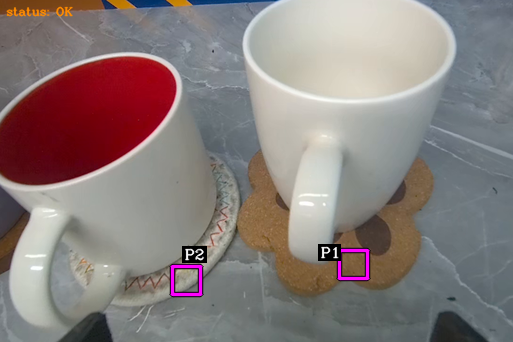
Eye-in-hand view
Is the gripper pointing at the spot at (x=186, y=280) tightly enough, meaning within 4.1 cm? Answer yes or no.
No

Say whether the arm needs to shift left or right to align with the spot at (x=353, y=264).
right

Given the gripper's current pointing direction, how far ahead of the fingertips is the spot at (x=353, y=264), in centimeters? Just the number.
6.4

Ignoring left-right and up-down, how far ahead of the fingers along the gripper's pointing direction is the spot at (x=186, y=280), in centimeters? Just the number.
6.2

